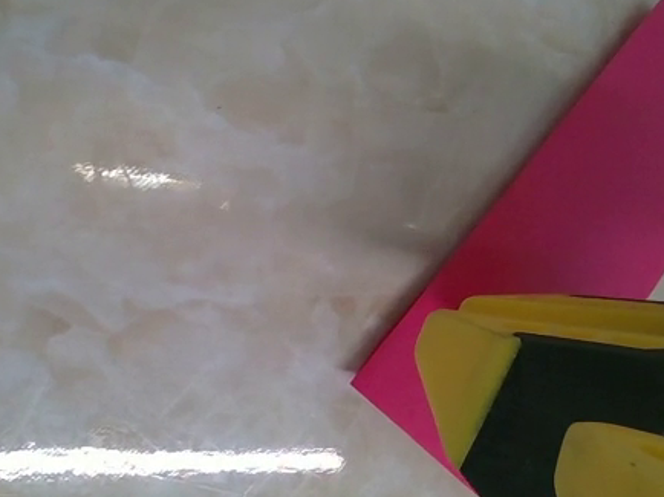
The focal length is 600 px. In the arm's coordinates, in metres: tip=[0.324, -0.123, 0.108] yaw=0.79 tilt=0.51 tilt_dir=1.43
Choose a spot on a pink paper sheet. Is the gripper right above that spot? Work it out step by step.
Pink paper sheet: pixel (609, 198)
Where the gripper would land: (128, 295)
Gap right in the picture: about 0.199 m
Gap up in the picture: about 0.024 m
Picture right, in the arm's axes = (cos(yaw), sin(yaw)) = (cos(0.79), sin(0.79)) = (0.704, 0.710)
Picture up, in the arm's axes = (-sin(yaw), cos(yaw)) = (-0.710, 0.704)
Move = gap right * picture right + gap up * picture up = 0.199 * (0.704, 0.710) + 0.024 * (-0.710, 0.704) = (0.123, 0.158) m
New position = tip + move = (0.324, -0.123) + (0.123, 0.158) = (0.447, 0.035) m
Length of the move = sqrt(0.123^2 + 0.158^2) = 0.200 m
Lined up (within 0.02 m)? 0.200 >= 0.02, so no
